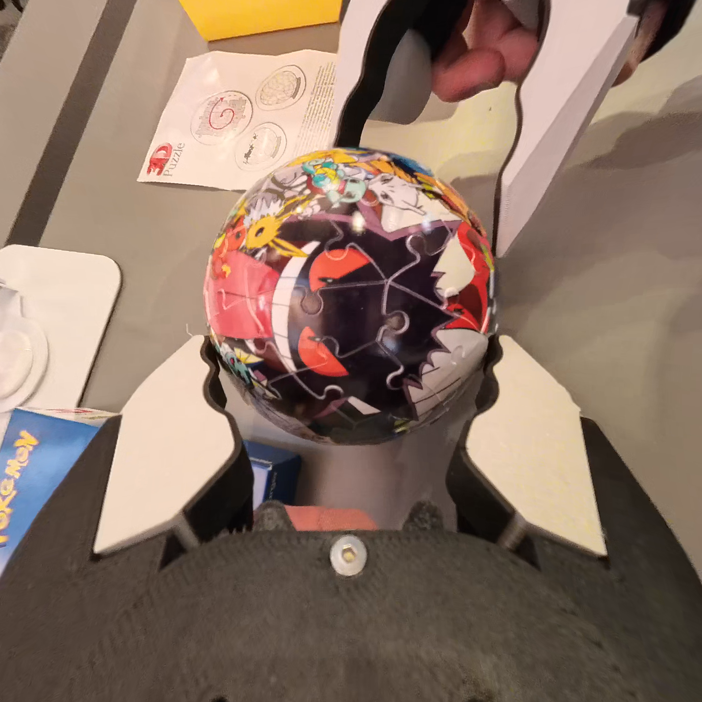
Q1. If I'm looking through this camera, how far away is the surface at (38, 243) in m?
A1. 0.297 m

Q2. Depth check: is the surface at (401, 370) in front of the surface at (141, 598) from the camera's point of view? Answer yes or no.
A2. No

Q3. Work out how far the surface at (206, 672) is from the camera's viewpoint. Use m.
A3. 0.038 m

